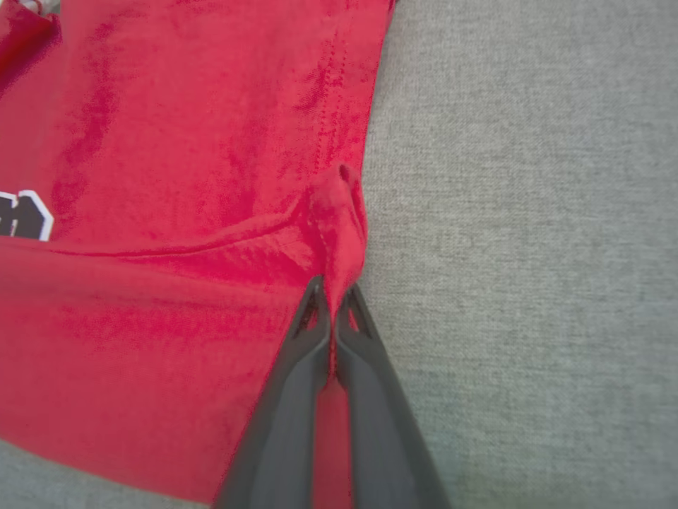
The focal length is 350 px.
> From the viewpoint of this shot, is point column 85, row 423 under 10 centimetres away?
Nope.
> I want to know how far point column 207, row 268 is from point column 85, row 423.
Somewhere around 7 centimetres.
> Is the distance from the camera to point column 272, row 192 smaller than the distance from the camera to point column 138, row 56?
Yep.
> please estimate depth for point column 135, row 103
Somewhere near 16 centimetres.
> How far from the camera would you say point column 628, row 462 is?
Roughly 10 centimetres.
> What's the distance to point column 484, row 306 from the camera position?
That's 11 centimetres.
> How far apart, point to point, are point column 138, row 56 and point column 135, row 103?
Approximately 3 centimetres.
